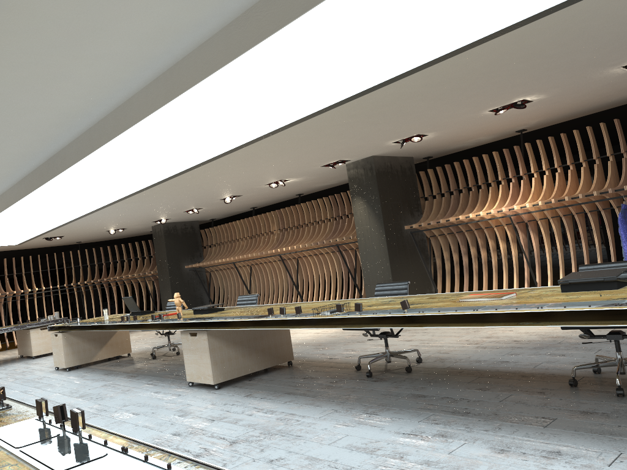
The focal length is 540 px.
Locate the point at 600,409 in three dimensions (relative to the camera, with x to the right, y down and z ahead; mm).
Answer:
(1837, 1173, 3470)

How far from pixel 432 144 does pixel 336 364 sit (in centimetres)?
424

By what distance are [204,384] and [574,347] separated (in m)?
3.91

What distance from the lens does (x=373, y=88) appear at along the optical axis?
447 centimetres

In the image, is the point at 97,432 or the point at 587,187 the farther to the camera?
the point at 587,187

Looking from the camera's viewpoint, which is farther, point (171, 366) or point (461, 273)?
point (461, 273)

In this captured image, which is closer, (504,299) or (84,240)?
(504,299)

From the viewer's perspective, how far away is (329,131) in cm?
684

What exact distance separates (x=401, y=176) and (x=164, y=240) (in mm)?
7563

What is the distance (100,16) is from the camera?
10.2 ft

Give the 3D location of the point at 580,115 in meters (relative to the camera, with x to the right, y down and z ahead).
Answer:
(4.05, -1.67, 8.25)

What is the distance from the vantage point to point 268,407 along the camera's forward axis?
4734 millimetres

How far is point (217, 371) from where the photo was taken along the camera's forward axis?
19.0 feet

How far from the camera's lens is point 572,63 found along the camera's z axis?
17.9ft

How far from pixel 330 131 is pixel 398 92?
1459 mm

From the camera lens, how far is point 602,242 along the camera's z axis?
1412 centimetres

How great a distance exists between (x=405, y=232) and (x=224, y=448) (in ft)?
20.0

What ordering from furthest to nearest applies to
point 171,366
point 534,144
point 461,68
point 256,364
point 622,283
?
point 534,144
point 171,366
point 256,364
point 461,68
point 622,283

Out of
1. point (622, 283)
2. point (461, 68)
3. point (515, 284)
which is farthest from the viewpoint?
point (515, 284)

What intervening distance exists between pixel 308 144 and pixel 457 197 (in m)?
3.41

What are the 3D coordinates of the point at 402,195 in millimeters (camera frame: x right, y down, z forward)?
(1541, -522, 9391)

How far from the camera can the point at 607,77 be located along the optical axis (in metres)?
6.20

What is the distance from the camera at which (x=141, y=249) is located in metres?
21.4
